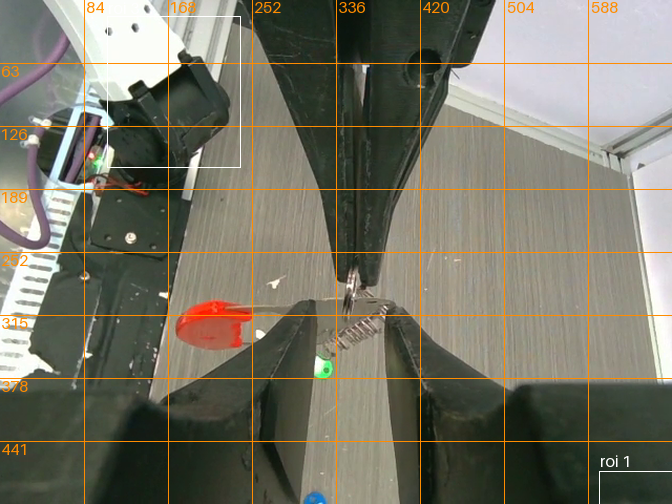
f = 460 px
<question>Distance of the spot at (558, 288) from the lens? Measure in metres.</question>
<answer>~0.640 m</answer>
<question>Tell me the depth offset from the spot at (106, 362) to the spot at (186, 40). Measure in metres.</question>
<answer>~0.130 m</answer>
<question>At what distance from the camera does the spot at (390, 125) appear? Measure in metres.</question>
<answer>~0.115 m</answer>
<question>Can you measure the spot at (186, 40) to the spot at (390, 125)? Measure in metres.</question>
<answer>~0.510 m</answer>
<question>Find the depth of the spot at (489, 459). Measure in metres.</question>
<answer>~0.044 m</answer>
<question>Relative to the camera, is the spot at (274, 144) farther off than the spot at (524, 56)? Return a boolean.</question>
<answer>false</answer>
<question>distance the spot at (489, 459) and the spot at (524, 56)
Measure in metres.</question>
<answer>~0.756 m</answer>
